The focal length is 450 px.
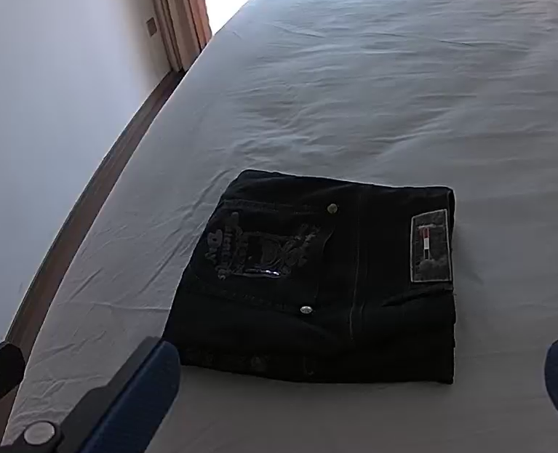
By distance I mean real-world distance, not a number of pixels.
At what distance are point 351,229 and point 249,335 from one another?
0.15 m

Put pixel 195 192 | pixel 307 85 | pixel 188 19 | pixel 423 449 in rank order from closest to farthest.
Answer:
1. pixel 423 449
2. pixel 195 192
3. pixel 307 85
4. pixel 188 19

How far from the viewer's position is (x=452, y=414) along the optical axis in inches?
12.02

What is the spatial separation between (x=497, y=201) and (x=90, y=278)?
0.47m

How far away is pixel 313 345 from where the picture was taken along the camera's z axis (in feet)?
1.18

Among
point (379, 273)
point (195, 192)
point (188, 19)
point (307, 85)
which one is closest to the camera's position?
point (379, 273)

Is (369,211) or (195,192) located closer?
(369,211)

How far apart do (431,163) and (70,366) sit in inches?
18.77

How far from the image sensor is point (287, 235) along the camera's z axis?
44.6 centimetres

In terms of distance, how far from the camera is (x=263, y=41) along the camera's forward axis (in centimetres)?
98.4

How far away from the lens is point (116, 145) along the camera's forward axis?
2.19 meters

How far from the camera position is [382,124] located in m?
0.63

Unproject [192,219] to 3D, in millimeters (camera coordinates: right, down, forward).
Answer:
(-104, -7, 535)

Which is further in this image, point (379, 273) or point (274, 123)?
point (274, 123)

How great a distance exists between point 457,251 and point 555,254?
0.10 metres

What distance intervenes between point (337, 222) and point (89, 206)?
168.3cm

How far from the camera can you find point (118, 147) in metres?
2.19

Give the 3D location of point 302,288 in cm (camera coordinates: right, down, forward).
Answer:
(2.0, 5.5, 40.0)

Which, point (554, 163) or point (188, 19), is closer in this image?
point (554, 163)

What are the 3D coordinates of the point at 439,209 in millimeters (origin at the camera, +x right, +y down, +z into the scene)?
(162, -17, 436)

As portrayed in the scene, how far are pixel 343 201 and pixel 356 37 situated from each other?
0.61 meters

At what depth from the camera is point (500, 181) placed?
1.615 feet

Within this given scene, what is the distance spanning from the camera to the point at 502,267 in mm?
400
